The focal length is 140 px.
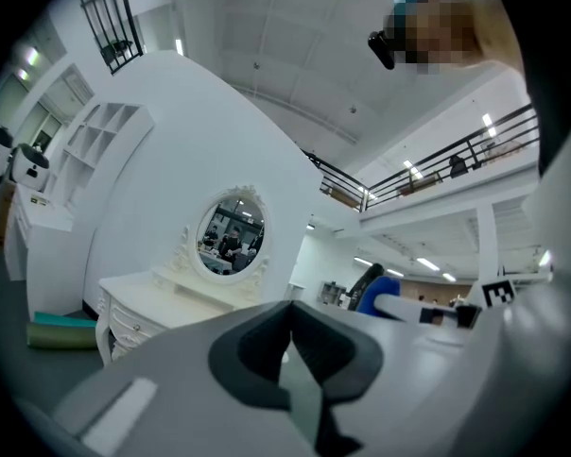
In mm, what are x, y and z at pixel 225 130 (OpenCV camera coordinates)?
(-513, -837, 1031)

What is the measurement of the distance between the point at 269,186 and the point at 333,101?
413.0 centimetres

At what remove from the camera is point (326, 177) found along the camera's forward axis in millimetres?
3063

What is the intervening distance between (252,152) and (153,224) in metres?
0.92

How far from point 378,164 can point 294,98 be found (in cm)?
360.4

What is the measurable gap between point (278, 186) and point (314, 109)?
424.0 cm

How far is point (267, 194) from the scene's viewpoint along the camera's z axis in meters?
1.04

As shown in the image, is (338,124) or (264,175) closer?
(264,175)

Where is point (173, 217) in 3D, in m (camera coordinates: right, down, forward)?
(-0.771, -0.076, 0.837)

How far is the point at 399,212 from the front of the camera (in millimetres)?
2179

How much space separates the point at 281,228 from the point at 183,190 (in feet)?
2.50

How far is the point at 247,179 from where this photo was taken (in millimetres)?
1016

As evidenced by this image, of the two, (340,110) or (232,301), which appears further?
(340,110)

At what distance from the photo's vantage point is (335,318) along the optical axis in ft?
0.24

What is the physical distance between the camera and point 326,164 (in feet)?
10.24

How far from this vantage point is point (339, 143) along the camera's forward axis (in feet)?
13.98

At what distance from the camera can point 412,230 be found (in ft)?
7.19

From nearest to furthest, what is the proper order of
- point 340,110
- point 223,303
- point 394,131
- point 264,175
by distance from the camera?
point 223,303
point 264,175
point 394,131
point 340,110

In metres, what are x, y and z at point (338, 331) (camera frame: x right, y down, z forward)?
(0.027, 0.053, 0.060)

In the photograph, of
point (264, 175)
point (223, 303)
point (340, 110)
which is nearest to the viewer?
point (223, 303)

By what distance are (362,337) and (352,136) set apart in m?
5.37

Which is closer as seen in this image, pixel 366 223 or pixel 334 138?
pixel 366 223

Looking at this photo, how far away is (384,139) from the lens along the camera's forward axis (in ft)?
10.16
